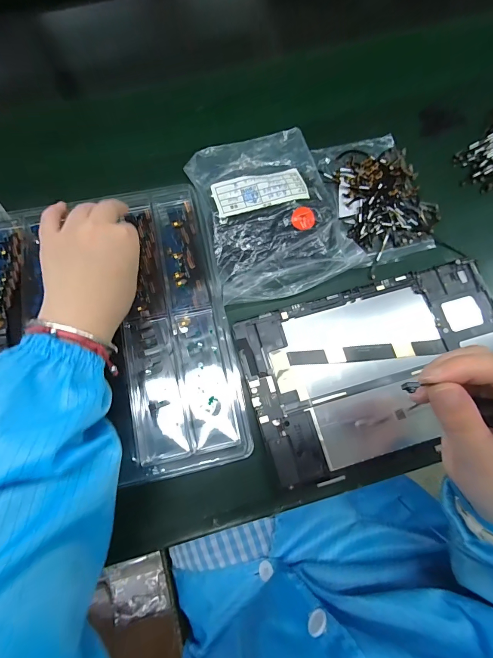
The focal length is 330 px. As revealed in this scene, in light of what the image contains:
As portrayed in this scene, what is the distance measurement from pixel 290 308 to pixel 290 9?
95.5 centimetres

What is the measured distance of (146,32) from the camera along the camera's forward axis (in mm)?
908

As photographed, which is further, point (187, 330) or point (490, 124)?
point (490, 124)

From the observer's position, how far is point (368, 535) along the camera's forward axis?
1.201 ft

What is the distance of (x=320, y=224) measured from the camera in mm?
342

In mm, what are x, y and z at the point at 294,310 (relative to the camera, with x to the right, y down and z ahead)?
(44, -17, 300)

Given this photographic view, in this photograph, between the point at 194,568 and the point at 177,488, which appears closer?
the point at 177,488

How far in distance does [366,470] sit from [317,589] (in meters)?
0.115

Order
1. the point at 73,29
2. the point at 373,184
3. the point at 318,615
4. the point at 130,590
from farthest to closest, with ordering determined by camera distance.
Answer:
the point at 73,29 → the point at 130,590 → the point at 373,184 → the point at 318,615

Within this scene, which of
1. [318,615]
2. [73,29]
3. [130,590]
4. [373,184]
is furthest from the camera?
[73,29]

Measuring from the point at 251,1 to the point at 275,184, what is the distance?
2.775ft

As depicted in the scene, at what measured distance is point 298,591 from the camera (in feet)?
0.992

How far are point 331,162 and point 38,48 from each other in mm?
994

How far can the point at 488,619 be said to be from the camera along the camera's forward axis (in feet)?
0.719

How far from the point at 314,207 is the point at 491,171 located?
0.210m

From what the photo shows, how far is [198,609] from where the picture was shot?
0.375 metres

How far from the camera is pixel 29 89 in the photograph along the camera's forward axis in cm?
89.4

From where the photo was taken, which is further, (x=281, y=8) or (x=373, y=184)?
(x=281, y=8)

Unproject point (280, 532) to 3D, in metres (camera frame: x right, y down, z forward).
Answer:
(0.040, 0.239, 0.386)

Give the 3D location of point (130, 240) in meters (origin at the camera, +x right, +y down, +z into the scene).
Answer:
(-0.090, -0.069, 0.254)

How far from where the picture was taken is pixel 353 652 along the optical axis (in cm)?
22.8

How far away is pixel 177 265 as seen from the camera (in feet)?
1.080

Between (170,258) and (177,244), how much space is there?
0.018 meters
